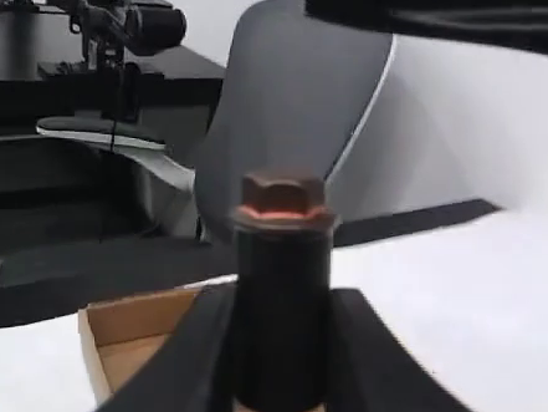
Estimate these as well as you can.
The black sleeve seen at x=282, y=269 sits 11 cm from the camera.
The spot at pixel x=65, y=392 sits 47 cm from the camera.
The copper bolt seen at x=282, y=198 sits 11 cm from the camera.
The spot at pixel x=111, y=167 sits 228 cm from the camera.
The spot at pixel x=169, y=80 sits 135 cm from the camera.
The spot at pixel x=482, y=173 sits 92 cm from the camera.
